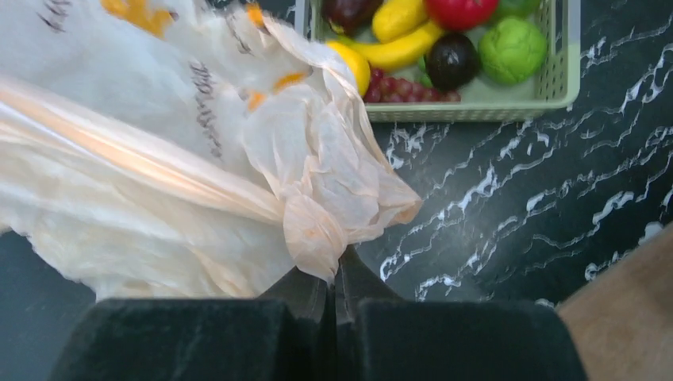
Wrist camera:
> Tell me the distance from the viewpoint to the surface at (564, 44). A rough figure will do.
Approximately 346 millimetres.
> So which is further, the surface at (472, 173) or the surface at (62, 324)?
It's the surface at (62, 324).
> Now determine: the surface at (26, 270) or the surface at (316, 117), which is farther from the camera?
That would be the surface at (26, 270).
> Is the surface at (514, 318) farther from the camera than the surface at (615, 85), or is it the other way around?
The surface at (615, 85), by depth.
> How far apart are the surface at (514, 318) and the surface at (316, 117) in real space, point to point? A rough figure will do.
Around 119 millimetres, point to point.
